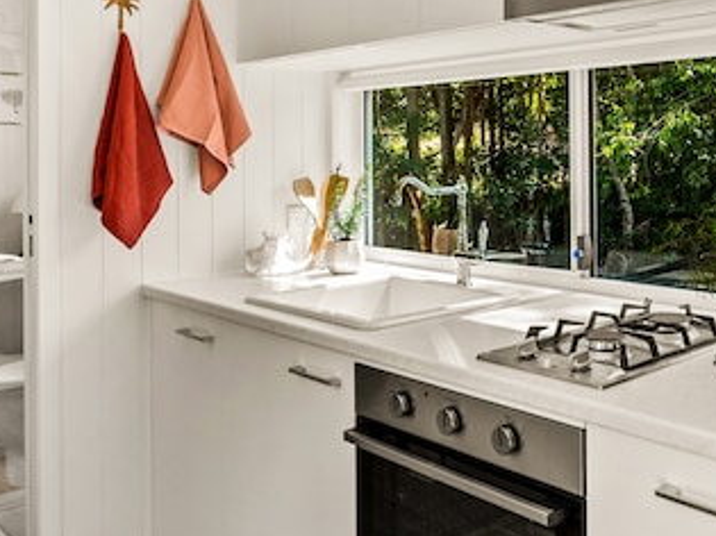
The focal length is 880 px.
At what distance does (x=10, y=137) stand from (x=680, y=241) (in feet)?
6.92

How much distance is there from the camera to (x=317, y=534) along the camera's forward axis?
6.82 ft

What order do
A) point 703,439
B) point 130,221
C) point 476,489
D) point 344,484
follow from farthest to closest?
1. point 130,221
2. point 344,484
3. point 476,489
4. point 703,439

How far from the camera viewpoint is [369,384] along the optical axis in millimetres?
1884

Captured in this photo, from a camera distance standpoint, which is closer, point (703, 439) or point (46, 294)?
point (703, 439)

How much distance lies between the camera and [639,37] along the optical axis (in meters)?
2.01

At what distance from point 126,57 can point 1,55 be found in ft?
1.97

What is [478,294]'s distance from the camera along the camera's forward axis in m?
2.38

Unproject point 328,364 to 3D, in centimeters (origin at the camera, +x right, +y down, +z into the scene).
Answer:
(-4, 20, 200)

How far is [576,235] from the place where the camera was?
91.6 inches

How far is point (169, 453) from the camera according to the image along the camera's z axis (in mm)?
2767

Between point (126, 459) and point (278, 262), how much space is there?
0.70 metres

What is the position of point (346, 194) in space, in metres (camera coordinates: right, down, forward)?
(-0.02, -0.26, 3.08)

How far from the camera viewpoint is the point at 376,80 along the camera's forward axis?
2.93 metres

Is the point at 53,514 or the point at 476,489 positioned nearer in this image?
the point at 476,489

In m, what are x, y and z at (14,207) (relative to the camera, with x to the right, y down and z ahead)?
(-0.99, -0.20, 2.98)

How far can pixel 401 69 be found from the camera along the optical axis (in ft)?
9.21

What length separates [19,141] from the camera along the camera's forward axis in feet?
9.81

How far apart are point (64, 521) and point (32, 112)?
1123 millimetres

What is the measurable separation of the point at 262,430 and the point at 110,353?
2.41ft

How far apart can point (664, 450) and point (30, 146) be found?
2.00m

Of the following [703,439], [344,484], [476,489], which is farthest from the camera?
[344,484]
